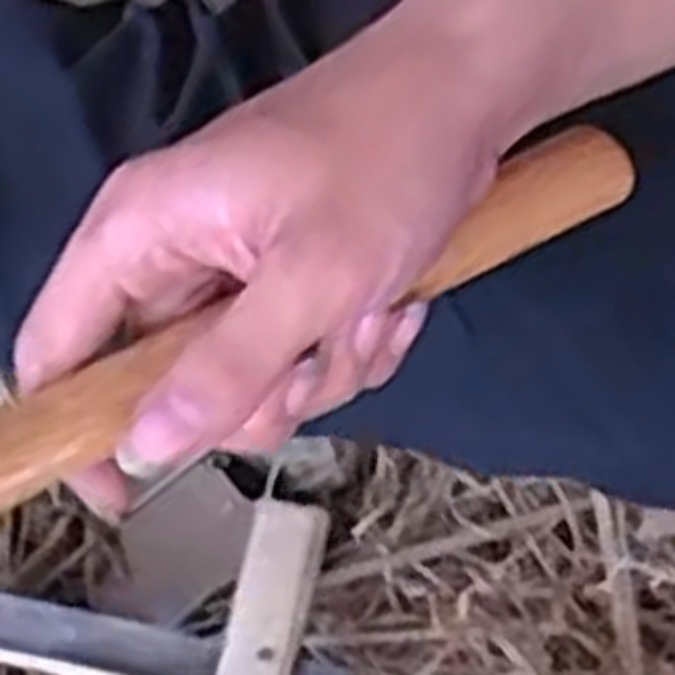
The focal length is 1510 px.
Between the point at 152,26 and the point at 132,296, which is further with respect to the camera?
the point at 152,26

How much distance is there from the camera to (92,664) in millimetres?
489

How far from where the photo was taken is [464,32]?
35.8 centimetres

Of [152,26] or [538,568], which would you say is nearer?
[152,26]

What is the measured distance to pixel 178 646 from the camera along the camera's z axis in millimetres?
488

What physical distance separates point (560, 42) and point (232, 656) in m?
0.22

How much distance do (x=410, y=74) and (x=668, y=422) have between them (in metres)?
0.17

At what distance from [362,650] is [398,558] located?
0.120ft

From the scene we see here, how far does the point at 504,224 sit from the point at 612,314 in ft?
0.24

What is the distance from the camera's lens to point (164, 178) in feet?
1.15

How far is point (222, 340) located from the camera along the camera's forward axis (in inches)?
13.31

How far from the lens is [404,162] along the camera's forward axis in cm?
34.5

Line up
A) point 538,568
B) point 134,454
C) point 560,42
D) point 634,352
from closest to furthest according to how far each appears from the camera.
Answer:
point 134,454 → point 560,42 → point 634,352 → point 538,568

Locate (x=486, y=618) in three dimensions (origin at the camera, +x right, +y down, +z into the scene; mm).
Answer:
(55, 104, 579)

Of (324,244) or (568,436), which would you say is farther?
(568,436)

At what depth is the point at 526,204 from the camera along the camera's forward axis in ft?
1.33

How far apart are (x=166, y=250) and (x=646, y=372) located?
0.587ft

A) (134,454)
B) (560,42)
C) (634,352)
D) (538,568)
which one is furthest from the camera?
(538,568)

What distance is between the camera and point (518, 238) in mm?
404

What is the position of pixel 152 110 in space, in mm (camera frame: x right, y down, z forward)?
(-58, -72, 471)

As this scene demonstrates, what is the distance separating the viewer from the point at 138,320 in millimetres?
372

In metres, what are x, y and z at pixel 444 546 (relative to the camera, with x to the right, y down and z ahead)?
(0.041, 0.079, 0.592)

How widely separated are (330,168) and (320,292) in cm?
2.9
